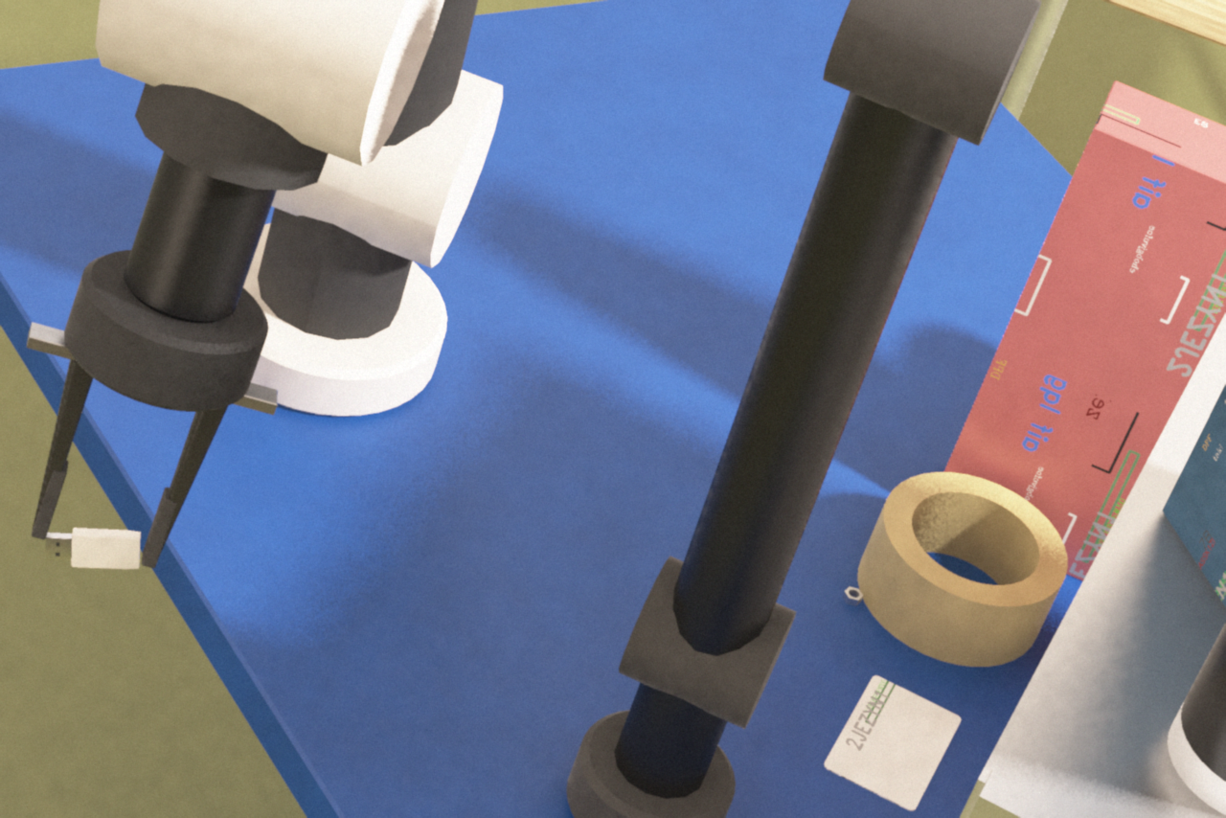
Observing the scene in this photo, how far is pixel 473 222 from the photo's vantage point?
79.32 inches

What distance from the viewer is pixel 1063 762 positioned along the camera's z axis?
4.239 ft

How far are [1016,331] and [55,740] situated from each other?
926mm

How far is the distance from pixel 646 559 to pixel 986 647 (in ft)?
0.645

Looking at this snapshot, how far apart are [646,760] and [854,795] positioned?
15.3 centimetres

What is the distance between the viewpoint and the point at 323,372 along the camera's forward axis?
71.44 inches

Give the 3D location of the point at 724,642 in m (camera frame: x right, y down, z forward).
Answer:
(0.054, 0.112, 1.552)

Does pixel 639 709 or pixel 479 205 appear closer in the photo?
pixel 639 709

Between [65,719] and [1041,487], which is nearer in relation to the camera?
[1041,487]

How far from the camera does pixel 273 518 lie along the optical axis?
1.761 metres

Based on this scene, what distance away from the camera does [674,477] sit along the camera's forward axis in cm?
187.8

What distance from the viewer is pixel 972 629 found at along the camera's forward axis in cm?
180.0

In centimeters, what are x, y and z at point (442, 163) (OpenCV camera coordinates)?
(-9.2, -13.2, 174.2)

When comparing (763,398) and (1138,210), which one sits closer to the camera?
(763,398)

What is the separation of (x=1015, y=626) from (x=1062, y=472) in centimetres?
10.8

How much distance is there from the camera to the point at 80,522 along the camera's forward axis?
2.606 meters

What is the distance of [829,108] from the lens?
2222mm
